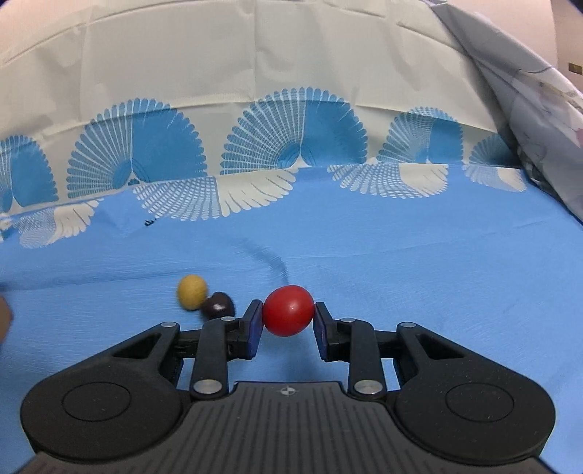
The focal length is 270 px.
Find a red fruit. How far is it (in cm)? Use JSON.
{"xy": [289, 310], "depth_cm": 13.2}
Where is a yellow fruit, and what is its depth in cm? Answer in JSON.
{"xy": [191, 290], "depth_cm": 20.7}
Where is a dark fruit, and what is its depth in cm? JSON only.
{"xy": [218, 304], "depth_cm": 19.6}
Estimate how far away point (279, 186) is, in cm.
39.9
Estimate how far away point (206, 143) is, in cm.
42.3
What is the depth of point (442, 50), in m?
0.444
